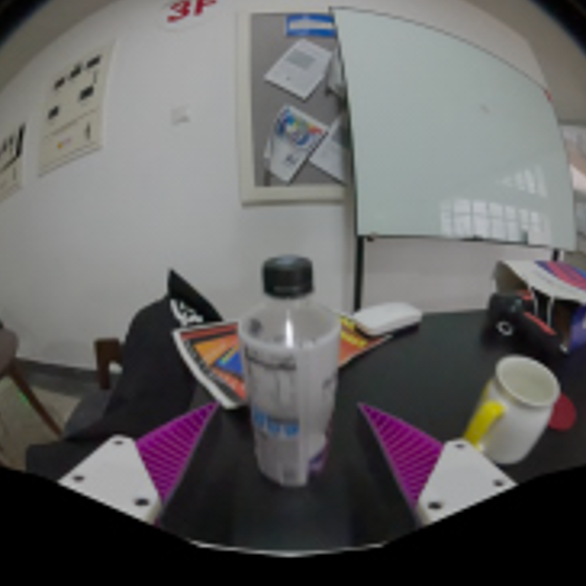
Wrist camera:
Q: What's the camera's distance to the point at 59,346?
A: 1.345 metres
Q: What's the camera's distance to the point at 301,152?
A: 1.065 metres
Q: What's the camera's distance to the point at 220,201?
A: 1.140 metres
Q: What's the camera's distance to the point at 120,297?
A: 1.264 metres
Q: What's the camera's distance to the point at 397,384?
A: 0.332 metres
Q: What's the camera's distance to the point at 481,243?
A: 1.174 metres
